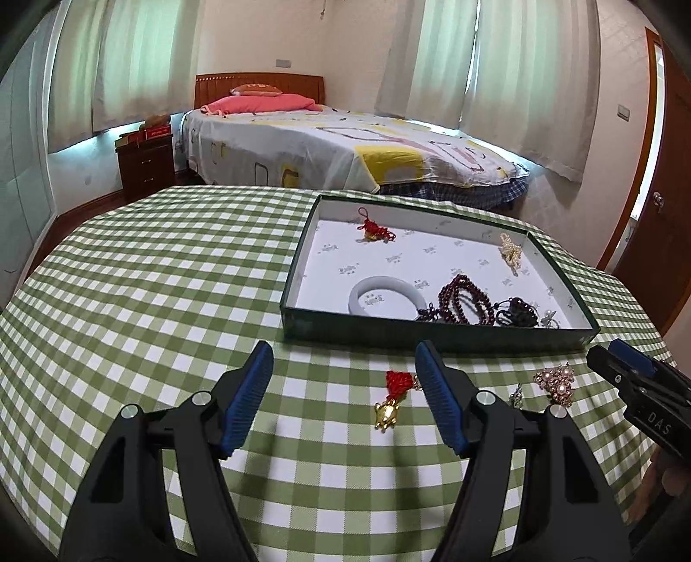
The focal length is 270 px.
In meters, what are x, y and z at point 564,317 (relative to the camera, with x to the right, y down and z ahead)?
(0.279, 0.048, 0.251)

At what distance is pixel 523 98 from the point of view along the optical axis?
3.485ft

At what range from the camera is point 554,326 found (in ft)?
0.773

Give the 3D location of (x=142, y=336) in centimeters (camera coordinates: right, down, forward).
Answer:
(-17.1, 4.9, 17.3)

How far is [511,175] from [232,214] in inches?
57.42

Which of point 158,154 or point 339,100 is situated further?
point 339,100

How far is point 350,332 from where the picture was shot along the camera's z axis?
188 millimetres

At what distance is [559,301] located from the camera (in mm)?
266

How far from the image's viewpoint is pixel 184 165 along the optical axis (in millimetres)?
1866

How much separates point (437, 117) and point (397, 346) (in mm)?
1938

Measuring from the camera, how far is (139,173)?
141.6 cm

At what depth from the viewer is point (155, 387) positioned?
0.468 ft

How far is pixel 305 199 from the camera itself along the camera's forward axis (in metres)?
0.419

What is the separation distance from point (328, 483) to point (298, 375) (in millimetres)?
79

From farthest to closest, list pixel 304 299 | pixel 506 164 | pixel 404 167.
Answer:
pixel 506 164 → pixel 404 167 → pixel 304 299

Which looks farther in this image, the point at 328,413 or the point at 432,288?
the point at 432,288

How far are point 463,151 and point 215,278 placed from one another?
3.935 feet

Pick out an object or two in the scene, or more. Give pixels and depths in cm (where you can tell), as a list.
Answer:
- brown door (661, 208)
- wooden nightstand (147, 159): 140.8 cm
- bed (346, 147): 51.8 cm
- red knot charm (376, 229): 32.3 cm
- red-and-gold charm (391, 402): 16.0 cm
- green-and-white checked cloth (172, 280): 23.2 cm
